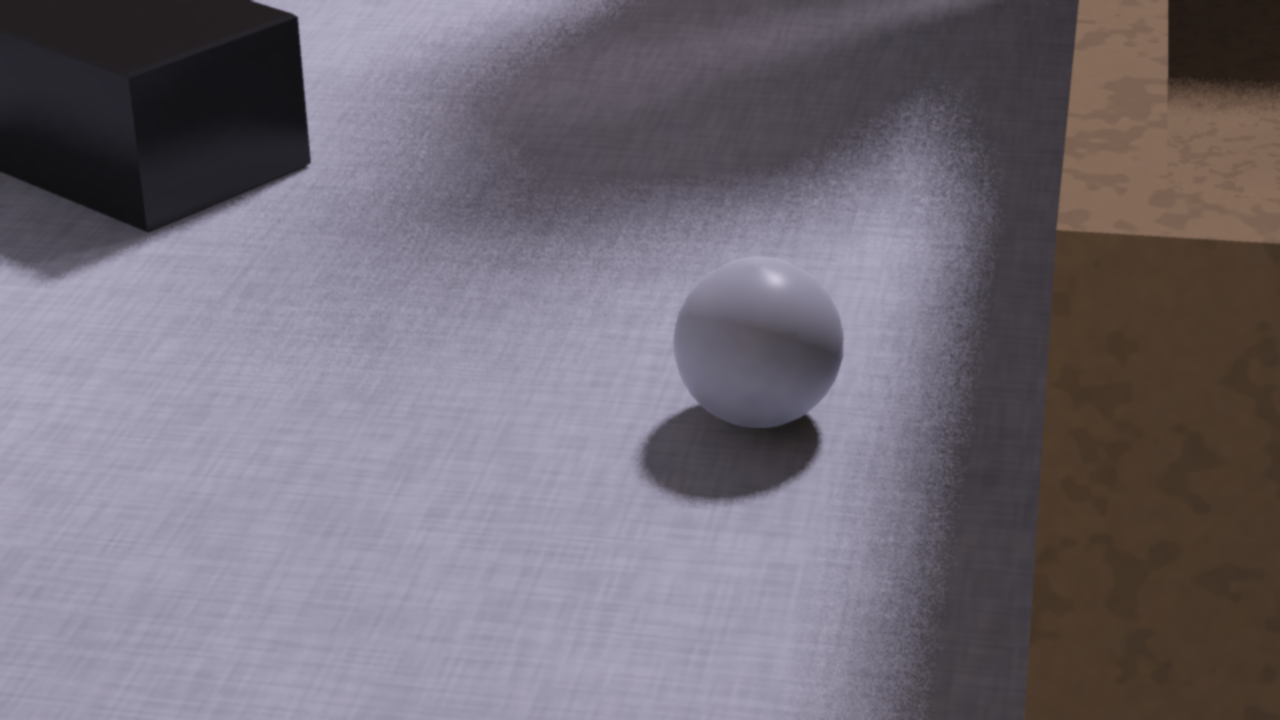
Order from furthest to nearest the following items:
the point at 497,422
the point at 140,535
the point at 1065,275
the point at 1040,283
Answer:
the point at 1040,283
the point at 497,422
the point at 140,535
the point at 1065,275

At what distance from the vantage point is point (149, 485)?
0.356 m

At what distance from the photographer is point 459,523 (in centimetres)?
34.5

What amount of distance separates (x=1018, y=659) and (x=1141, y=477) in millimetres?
166

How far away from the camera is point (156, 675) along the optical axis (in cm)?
31.4

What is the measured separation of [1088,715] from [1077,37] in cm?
4.8

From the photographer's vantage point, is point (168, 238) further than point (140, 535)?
Yes

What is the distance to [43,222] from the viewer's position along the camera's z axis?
0.439 metres

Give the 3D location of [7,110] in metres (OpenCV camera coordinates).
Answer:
(-0.116, -0.046, 0.449)

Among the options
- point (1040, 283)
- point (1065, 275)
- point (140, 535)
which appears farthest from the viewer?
point (1040, 283)

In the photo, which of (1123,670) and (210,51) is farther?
(210,51)

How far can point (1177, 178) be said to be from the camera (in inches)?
17.28

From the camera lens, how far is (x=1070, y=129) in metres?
0.158

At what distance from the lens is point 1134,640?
156 millimetres

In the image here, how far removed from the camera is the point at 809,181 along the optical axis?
0.448 meters

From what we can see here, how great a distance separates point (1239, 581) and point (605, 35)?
37.7cm

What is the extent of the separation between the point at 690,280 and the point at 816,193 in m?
0.042

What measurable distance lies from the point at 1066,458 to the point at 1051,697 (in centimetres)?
1.8

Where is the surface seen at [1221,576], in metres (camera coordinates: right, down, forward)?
(0.036, 0.014, 0.153)

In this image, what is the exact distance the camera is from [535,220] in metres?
0.436

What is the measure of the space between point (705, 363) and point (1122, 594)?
0.202 m

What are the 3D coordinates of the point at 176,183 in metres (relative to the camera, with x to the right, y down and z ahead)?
(-0.082, -0.031, 0.435)

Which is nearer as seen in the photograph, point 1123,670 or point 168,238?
point 1123,670
